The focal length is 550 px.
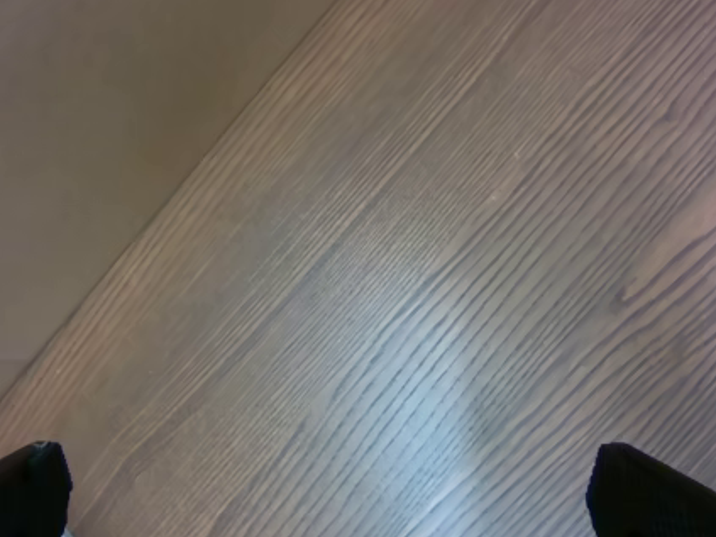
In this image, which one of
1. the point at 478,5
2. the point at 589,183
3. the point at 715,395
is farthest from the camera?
the point at 478,5

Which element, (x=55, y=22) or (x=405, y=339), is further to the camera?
(x=405, y=339)

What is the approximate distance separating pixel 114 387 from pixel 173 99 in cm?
28.0

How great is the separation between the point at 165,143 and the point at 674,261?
43.6cm

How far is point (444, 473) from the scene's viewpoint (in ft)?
1.430

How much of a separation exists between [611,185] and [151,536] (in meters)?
0.498

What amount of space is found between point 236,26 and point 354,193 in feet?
0.587

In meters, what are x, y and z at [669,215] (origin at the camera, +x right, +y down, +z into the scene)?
(0.239, -0.040, 0.439)

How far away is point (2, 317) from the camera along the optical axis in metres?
0.478

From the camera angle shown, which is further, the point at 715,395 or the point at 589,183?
the point at 589,183

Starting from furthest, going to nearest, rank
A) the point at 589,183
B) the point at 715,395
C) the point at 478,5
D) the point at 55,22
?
the point at 478,5 → the point at 589,183 → the point at 715,395 → the point at 55,22

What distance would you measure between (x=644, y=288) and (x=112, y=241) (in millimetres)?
471

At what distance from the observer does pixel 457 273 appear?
0.467 metres

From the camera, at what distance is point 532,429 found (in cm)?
42.8

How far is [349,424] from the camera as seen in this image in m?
0.461

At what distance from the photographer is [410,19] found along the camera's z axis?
0.528 m

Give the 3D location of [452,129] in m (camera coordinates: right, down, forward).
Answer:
(0.083, -0.123, 0.495)

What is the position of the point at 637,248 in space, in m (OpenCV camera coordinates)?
(0.215, -0.016, 0.439)

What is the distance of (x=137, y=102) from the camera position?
44.4 centimetres

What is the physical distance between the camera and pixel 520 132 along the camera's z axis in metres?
0.480

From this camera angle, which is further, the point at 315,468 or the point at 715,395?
the point at 315,468

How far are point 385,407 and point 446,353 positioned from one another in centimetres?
6.7

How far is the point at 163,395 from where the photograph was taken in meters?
0.507
